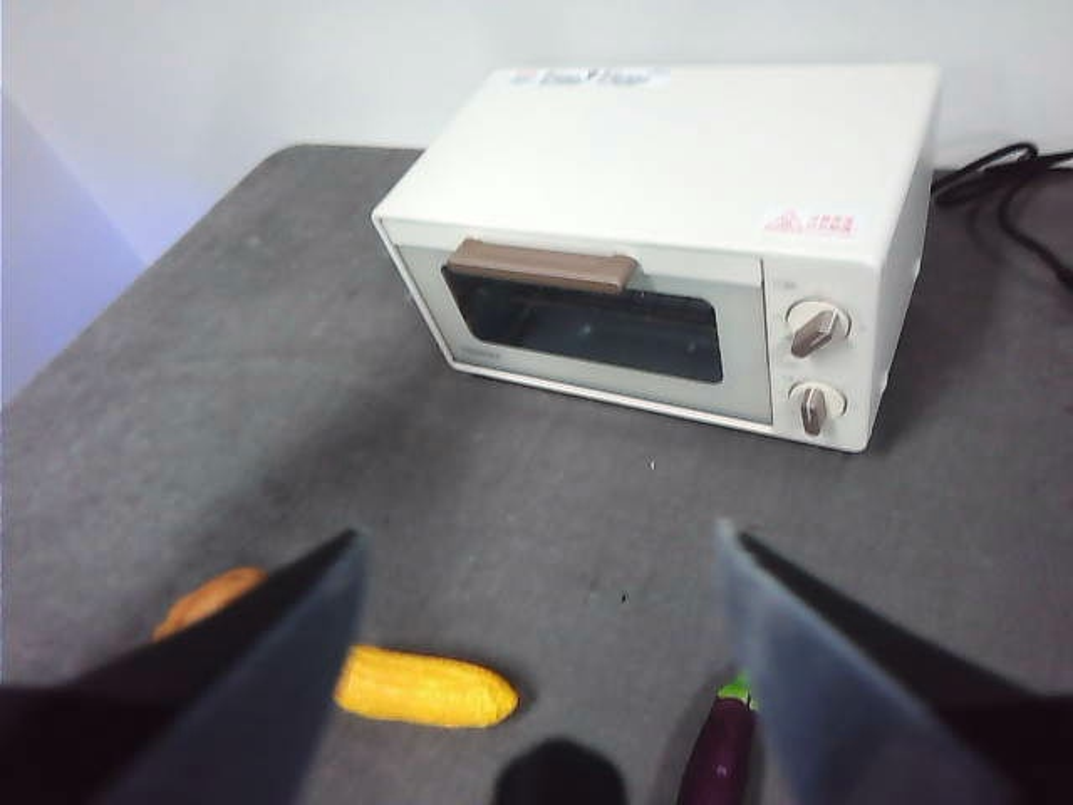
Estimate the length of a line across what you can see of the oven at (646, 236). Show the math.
Physical span ≈ 26.3 cm
Edge pixels: (613, 402), (681, 67)
Span in pixels = √((681 − 613)² + (402 − 67)²) = 342 px
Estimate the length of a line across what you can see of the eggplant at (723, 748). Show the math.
Physical span ≈ 3.2 cm
Edge pixels: (695, 742), (751, 755)
Span in pixels = √((751 − 695)² + (755 − 742)²) = 57 px
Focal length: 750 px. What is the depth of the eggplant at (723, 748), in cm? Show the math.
Distance = focal length × physical span / span in pixels = 750 × 3.2 / 57 = 42.1 cm
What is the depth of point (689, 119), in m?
0.534
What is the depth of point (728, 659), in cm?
49.3
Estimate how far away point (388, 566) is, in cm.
60.0
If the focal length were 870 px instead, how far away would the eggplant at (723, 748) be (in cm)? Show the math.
Distance = focal length × physical span / span in pixels = 870 × 3.2 / 57 = 48.8 cm
